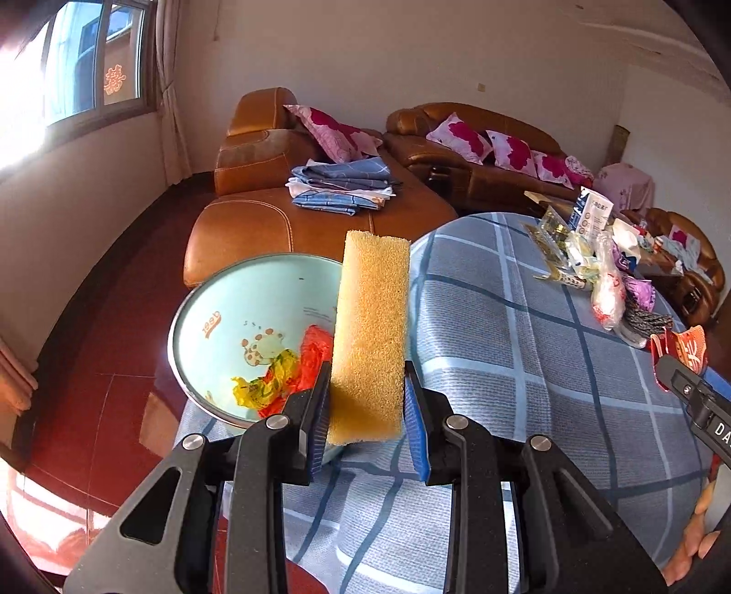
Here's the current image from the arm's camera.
Along whichever side is longest, how long is the long yellow sponge?

Approximately 9 cm.

Quick one: the mint-green trash bin or the long yellow sponge, which is farther out from the camera?

Looks like the mint-green trash bin.

Set the gripper width for the long yellow sponge: how wide is it?

Maybe 3 cm.

